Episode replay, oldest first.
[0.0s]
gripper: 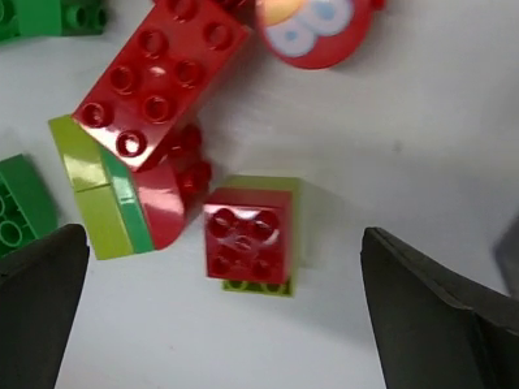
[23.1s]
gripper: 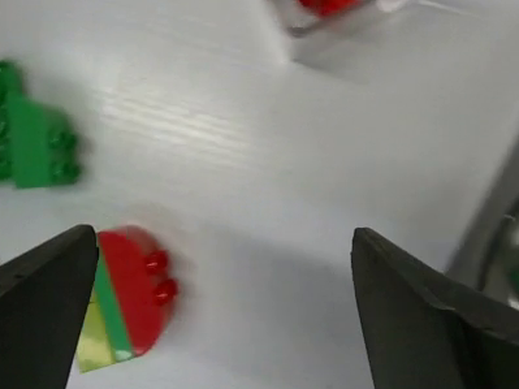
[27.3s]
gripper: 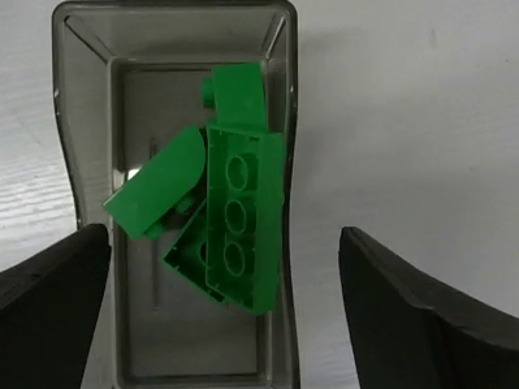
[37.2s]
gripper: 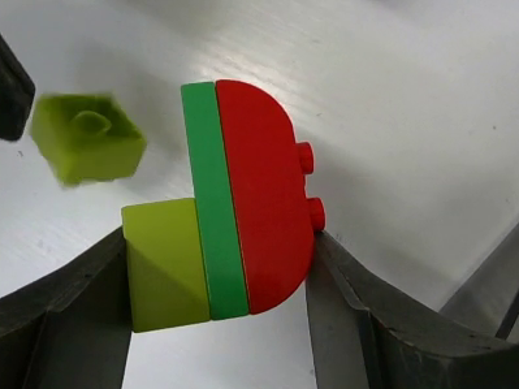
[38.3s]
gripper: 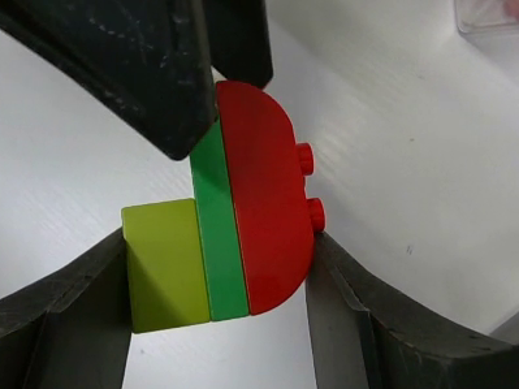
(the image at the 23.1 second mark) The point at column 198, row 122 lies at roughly 0.269 meters from the camera.
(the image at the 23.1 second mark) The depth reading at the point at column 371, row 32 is 0.263 meters.
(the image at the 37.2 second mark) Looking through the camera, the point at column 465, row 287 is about 0.222 meters away.
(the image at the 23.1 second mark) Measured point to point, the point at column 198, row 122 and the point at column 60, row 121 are 0.071 meters apart.
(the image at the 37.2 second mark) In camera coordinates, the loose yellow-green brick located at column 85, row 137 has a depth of 0.191 meters.
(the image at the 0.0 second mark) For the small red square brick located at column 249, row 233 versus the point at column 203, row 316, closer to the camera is the small red square brick located at column 249, row 233.
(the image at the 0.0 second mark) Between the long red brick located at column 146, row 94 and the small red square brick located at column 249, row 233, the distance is 0.062 meters.
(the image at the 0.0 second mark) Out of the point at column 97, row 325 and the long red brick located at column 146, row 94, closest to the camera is the long red brick located at column 146, row 94.
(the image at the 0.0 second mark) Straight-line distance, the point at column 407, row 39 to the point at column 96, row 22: 0.126 meters.
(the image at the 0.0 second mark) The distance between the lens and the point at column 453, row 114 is 0.198 meters.
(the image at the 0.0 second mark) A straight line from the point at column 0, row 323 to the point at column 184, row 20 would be 0.114 meters long.
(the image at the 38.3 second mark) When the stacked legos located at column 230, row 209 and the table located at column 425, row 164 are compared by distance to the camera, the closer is the stacked legos.
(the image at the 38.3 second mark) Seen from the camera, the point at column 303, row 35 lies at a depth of 0.268 meters.
